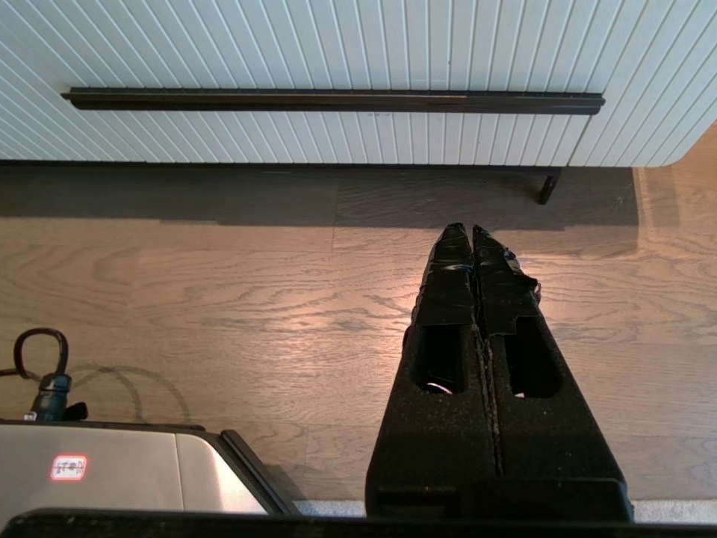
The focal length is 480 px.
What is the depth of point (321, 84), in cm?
51.8
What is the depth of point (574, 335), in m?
0.702
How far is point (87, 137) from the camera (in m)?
0.618
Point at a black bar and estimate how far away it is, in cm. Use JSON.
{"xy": [88, 98], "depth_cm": 52.3}
